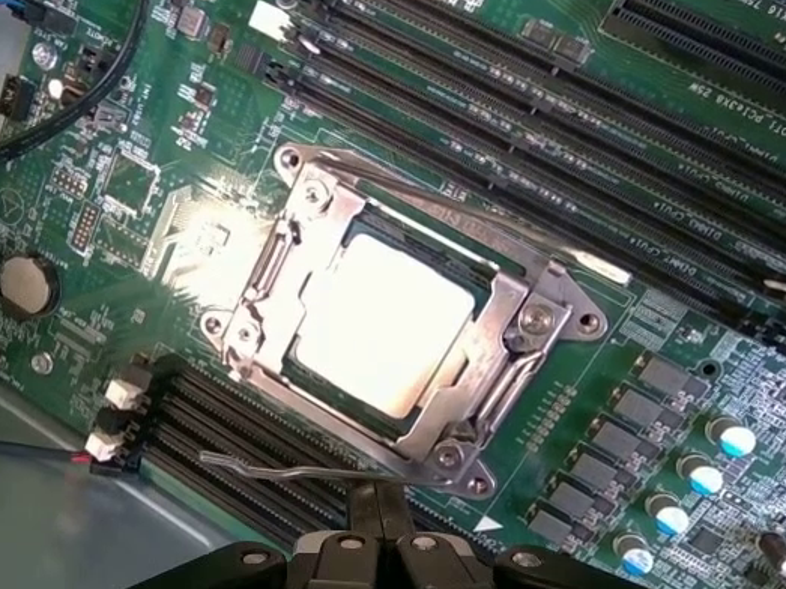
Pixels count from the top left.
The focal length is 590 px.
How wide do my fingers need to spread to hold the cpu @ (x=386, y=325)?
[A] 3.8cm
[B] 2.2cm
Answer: A
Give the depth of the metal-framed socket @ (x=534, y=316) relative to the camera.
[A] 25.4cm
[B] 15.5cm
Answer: B
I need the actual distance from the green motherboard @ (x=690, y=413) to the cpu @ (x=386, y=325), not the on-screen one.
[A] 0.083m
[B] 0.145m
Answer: A
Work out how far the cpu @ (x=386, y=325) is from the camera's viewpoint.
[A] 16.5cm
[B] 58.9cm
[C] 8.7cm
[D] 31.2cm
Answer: A
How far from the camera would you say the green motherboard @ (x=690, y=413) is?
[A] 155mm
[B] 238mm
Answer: A
